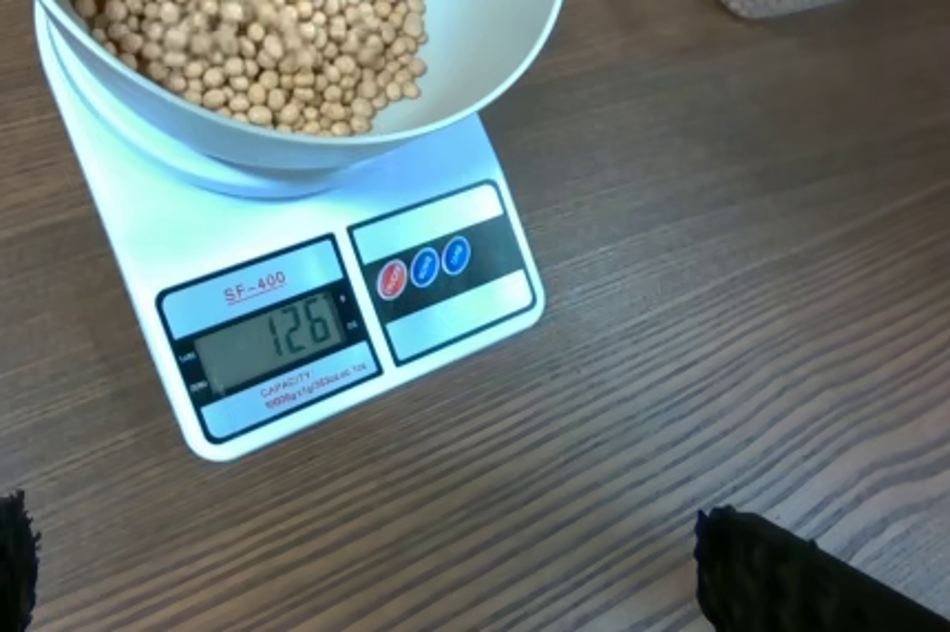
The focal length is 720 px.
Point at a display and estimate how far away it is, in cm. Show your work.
Location: (277, 339)
Edges: (203, 368), (336, 315)
Size in the image = √((336 − 203)² + (368 − 315)²) = 143 px
Physical size ≈ 5.1 cm
Depth = focal length × physical size ÷ size in the image = 720 × 5.1 ÷ 143 = 25.7 cm
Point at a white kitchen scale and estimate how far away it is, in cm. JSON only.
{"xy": [325, 279], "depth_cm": 26.2}
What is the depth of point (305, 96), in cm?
24.4
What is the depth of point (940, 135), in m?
0.421
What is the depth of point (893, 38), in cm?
42.6
